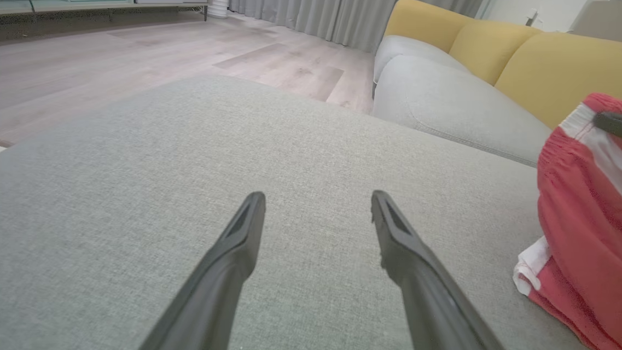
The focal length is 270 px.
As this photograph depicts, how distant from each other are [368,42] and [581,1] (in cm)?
231.6

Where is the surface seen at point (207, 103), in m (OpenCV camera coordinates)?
(-0.140, -0.097, 0.363)

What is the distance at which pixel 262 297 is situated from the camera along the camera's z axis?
169 mm

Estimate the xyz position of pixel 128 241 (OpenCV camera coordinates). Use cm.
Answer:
(-12.4, 4.5, 18.1)

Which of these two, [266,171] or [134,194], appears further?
[266,171]

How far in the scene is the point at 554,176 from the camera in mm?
188

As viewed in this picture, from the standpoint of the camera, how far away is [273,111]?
0.379 metres

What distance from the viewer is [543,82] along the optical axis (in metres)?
1.055

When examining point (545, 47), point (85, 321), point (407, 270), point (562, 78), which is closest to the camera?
point (407, 270)

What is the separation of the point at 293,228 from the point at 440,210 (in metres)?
0.153

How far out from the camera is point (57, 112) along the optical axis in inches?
35.47

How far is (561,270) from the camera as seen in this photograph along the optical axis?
0.184 meters

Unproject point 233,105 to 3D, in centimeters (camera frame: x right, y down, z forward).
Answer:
(-10.8, -9.7, 37.4)

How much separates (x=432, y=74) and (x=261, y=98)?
903 mm

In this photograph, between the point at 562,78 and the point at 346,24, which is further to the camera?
the point at 346,24

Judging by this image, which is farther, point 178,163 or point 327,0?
point 327,0

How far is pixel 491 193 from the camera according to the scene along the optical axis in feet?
1.009

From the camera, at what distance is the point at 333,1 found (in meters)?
3.309

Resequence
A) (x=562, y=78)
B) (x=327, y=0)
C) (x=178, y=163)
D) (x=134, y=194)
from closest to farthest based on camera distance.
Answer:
(x=134, y=194)
(x=178, y=163)
(x=562, y=78)
(x=327, y=0)

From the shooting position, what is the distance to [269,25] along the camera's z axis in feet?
11.111

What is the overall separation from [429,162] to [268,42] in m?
2.615

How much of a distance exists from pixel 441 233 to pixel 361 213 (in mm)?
75

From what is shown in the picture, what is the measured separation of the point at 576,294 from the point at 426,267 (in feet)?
0.677
